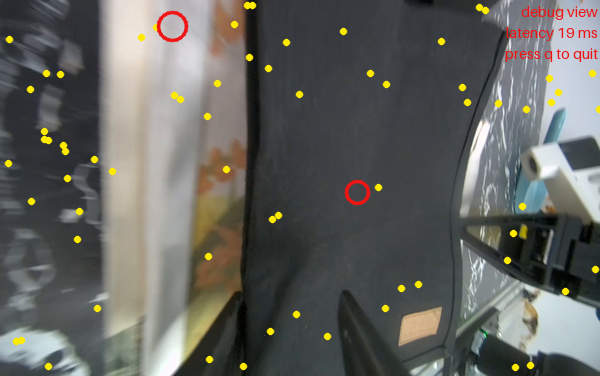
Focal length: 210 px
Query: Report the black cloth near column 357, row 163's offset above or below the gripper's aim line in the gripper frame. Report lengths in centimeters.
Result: 4.0 up
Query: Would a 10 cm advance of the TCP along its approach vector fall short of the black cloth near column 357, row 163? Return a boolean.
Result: False
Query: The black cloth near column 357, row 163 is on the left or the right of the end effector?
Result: right
